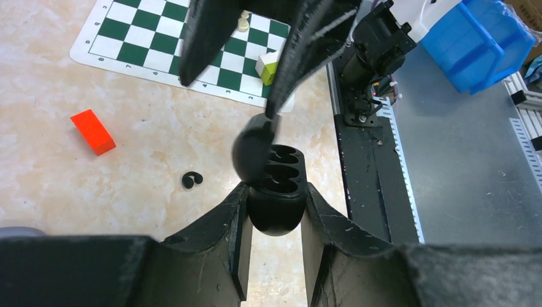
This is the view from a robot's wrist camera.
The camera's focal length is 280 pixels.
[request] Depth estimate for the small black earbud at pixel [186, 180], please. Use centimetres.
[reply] Roughly 36.2 centimetres from the viewpoint.
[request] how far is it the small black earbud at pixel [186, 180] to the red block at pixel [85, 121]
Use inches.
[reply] Estimated: 5.5 inches.
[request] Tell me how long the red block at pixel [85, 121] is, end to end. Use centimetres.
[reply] Roughly 5.4 centimetres.
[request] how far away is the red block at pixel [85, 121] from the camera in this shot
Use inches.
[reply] Somewhere near 13.1 inches.
